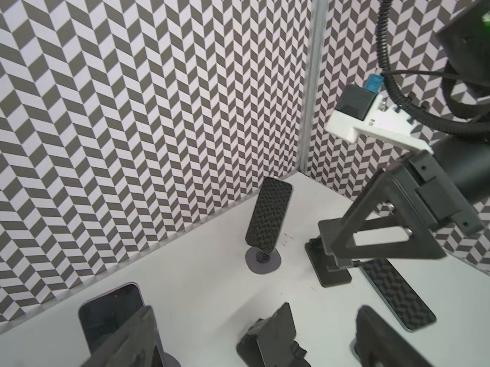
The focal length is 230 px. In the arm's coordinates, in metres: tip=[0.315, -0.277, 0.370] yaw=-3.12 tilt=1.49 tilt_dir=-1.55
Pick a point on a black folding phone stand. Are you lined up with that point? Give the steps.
Black folding phone stand: at (268, 349)
Where the gripper would land if lowered straight down: below the picture
Error right in the picture: about 0.022 m
Error up in the picture: about 0.115 m
Picture right, in the arm's axes = (cos(yaw), sin(yaw)) = (cos(-3.12), sin(-3.12)) = (-1.000, -0.022)
Picture up, in the arm's axes = (-sin(yaw), cos(yaw)) = (0.022, -1.000)
Move = error right * picture right + error up * picture up = 0.022 * (-1.000, -0.022) + 0.115 * (0.022, -1.000) = (-0.019, -0.115) m
Goal = tip + move = (0.315, -0.277) + (-0.019, -0.115) = (0.296, -0.392) m
Distance to move = sqrt((-0.019)^2 + (-0.115)^2) = 0.117 m
Lined up (within 0.02 m)? 0.117 >= 0.02, so no
